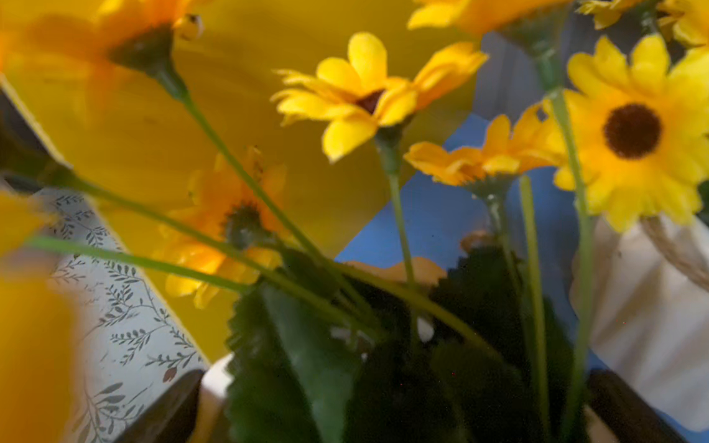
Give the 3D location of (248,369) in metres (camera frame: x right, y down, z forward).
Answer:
(-0.020, 0.026, 0.089)

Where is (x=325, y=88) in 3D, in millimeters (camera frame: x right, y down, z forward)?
(-7, -31, 101)

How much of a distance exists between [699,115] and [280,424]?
0.379 ft

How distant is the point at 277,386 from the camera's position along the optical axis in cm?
8.9

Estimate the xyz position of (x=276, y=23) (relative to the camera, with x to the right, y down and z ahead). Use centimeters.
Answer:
(-2.4, -5.7, 12.5)

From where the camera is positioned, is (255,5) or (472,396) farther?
(255,5)

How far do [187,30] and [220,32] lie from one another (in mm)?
10

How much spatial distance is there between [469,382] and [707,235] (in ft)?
0.314

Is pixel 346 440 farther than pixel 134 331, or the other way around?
pixel 134 331

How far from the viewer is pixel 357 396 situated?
0.081 m

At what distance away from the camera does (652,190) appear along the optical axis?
98 millimetres

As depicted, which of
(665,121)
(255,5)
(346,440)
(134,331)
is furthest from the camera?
(134,331)

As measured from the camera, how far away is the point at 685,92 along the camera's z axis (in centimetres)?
9.4

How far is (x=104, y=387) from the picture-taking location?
34.0cm

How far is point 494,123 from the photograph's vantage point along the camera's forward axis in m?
0.099

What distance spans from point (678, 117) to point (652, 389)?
119 millimetres

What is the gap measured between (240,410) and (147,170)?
0.204ft

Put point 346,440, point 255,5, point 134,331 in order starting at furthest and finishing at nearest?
point 134,331, point 255,5, point 346,440

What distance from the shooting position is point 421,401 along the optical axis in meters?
0.083

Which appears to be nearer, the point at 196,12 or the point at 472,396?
the point at 472,396

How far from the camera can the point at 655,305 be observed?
147 mm

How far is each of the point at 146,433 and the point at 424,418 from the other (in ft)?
0.152

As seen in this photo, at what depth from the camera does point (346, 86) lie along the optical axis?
10.1 centimetres
